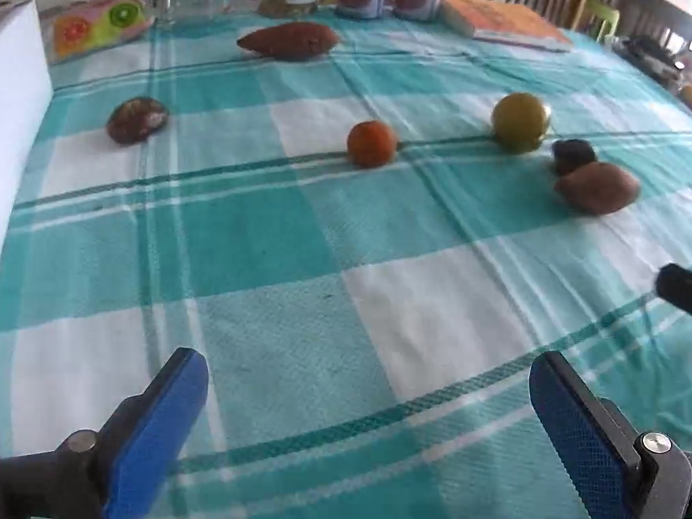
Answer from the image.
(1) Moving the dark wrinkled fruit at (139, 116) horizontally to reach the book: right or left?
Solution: right
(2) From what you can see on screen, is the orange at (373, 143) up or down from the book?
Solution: down
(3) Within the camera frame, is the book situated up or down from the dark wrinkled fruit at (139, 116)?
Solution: up
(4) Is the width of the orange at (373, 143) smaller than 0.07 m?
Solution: yes
